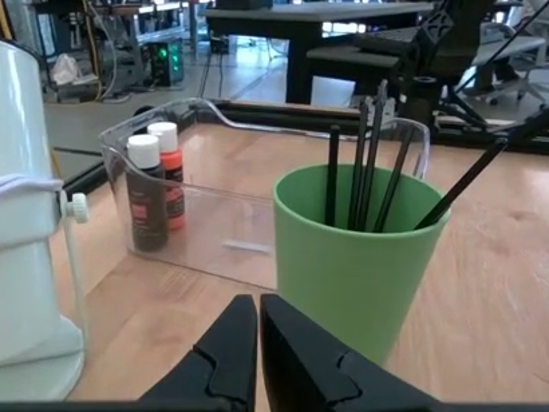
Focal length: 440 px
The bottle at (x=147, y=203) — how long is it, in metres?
0.099 metres.
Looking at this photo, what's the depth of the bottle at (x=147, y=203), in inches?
14.1 inches.
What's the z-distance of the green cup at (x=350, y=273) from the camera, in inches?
7.6 inches.
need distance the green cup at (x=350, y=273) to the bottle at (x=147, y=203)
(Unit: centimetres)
20.5 centimetres.
